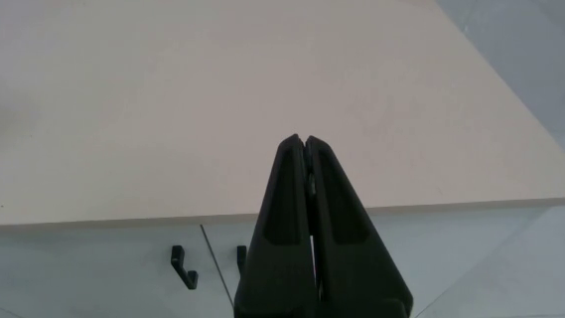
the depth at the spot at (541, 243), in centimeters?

roughly 108.9 cm

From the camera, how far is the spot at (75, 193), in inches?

roughly 13.6 in

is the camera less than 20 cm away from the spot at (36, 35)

nope

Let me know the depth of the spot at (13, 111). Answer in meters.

roughly 0.427 m

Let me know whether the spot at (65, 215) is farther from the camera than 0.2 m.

yep

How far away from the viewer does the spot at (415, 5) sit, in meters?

roughly 0.627 m

